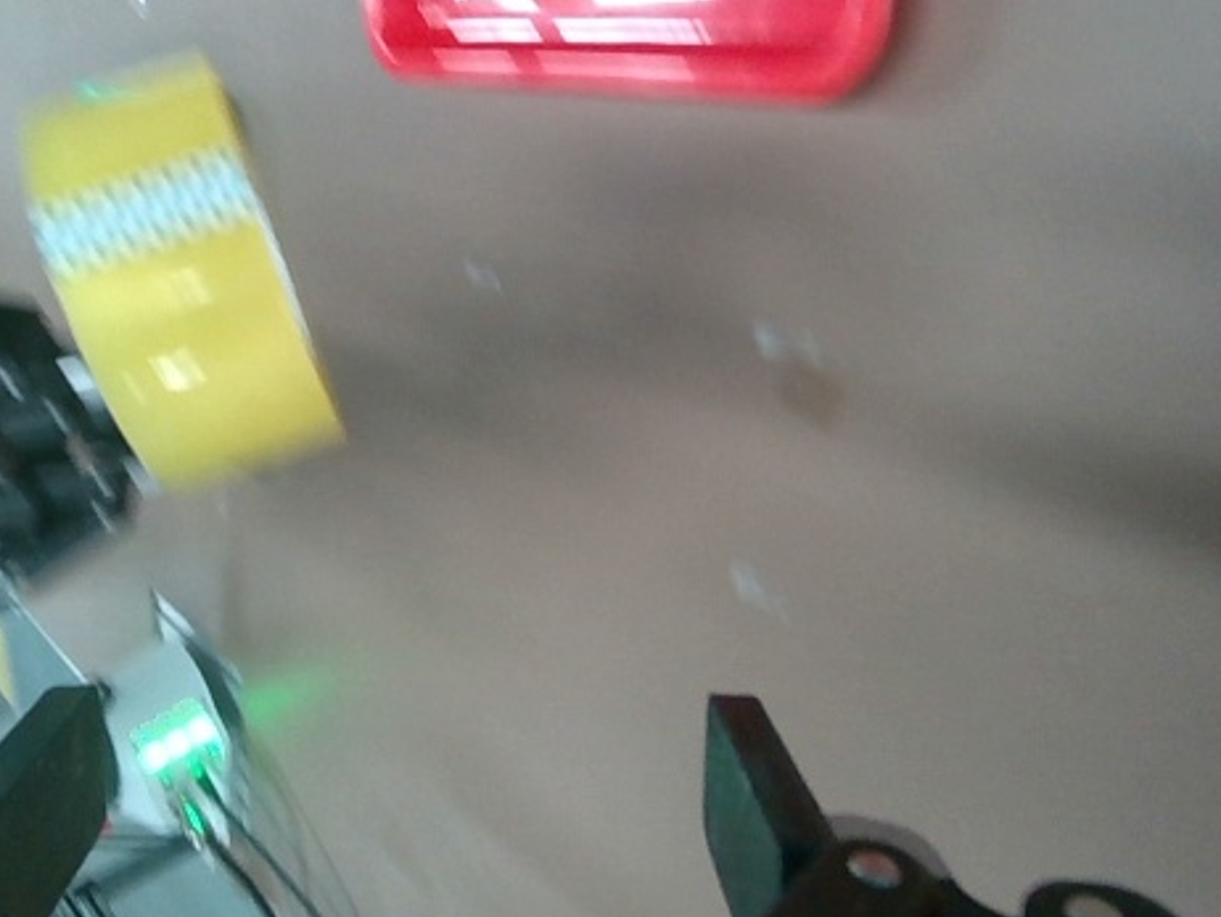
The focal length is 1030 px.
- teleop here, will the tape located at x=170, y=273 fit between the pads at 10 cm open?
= Yes.
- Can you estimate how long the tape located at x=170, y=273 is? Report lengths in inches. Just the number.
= 4.8
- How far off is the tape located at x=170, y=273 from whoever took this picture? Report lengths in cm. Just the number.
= 27.3
